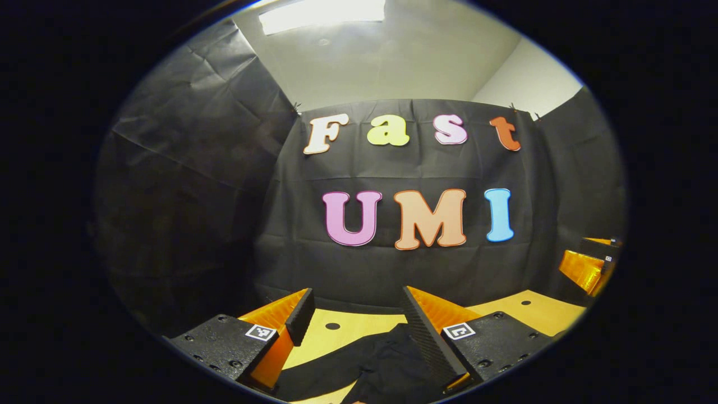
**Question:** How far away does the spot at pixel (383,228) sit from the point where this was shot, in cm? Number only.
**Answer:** 78.2

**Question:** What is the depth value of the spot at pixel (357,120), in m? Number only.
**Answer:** 0.979

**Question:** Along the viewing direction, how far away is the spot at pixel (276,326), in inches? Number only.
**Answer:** 3.0

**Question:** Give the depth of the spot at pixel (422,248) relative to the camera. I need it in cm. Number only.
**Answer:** 71.6

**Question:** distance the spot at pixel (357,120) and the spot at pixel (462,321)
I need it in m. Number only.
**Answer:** 1.124

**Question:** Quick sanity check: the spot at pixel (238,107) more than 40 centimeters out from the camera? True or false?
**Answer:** true

